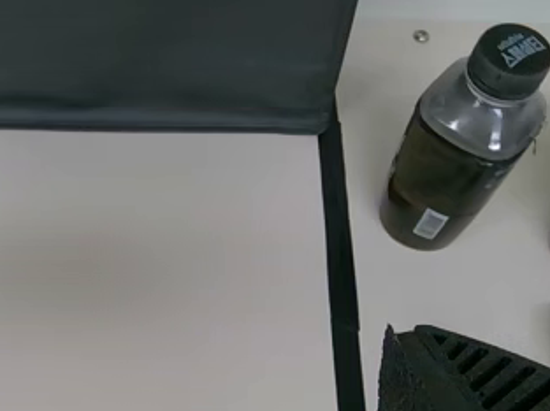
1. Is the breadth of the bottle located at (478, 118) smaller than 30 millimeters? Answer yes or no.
no
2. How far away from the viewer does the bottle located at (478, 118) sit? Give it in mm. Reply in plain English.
Roughly 394 millimeters from the viewpoint.
